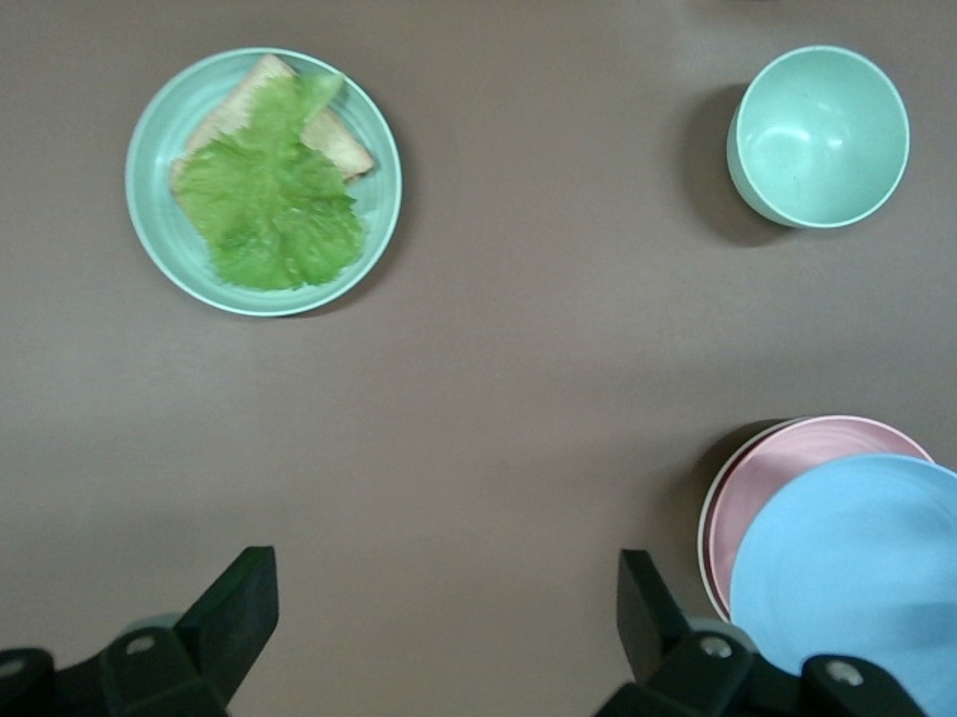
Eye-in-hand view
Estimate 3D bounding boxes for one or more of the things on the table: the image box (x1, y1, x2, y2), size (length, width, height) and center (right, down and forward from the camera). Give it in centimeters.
mint green plate: [126, 48, 402, 317]; [19.4, 19.2, 2.3]; [-15.7, -13.0, 43.6] cm
mint green bowl: [727, 46, 909, 229]; [13.6, 12.5, 5.3]; [24.7, -16.5, 44.6] cm

